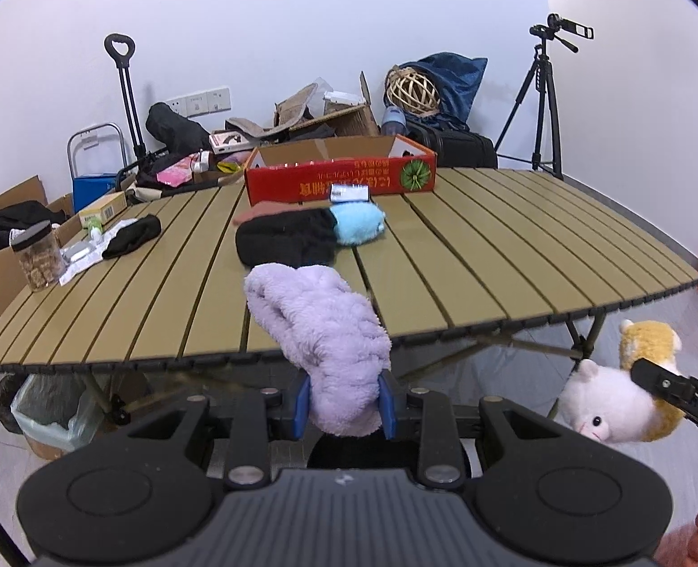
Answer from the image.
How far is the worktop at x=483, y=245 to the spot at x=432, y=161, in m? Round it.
0.22 m

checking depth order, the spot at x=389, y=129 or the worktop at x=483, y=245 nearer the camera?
The worktop at x=483, y=245

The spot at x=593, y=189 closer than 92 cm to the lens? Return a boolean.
False

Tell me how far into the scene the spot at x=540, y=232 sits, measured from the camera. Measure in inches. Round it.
17 in

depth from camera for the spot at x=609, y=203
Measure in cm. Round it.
192 cm

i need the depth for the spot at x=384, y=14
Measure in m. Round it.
0.96 m

